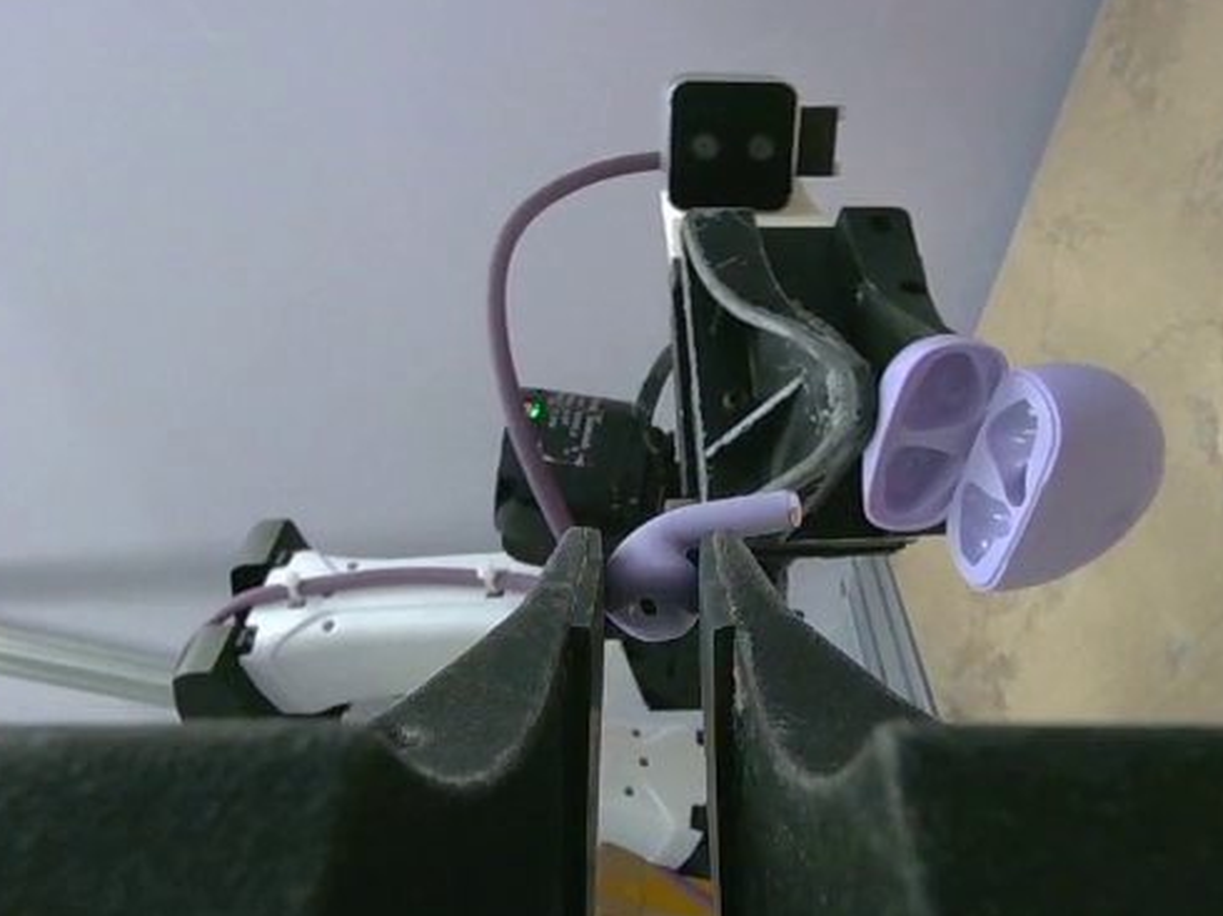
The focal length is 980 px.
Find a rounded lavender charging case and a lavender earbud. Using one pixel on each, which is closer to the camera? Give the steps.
Rounded lavender charging case: at (1037, 462), depth ≈ 16.8 cm
Lavender earbud: at (650, 570), depth ≈ 14.4 cm
Comparison: 14.4 < 16.8
Closer to the camera: lavender earbud
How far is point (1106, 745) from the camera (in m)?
0.03
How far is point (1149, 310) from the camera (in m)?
0.47
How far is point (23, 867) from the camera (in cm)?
3.2
